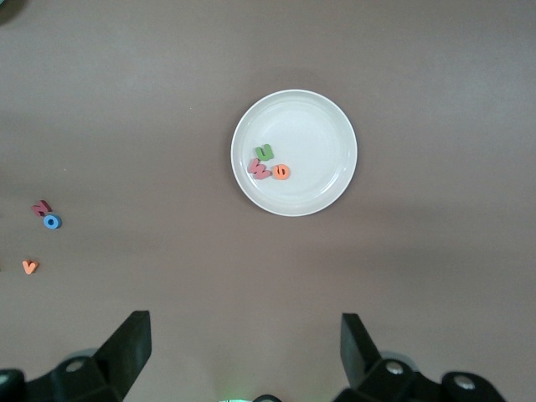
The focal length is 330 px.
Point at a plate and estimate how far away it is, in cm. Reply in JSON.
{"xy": [307, 131], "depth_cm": 52.0}
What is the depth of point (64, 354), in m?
0.635
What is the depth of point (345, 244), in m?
0.569
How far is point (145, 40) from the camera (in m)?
0.495
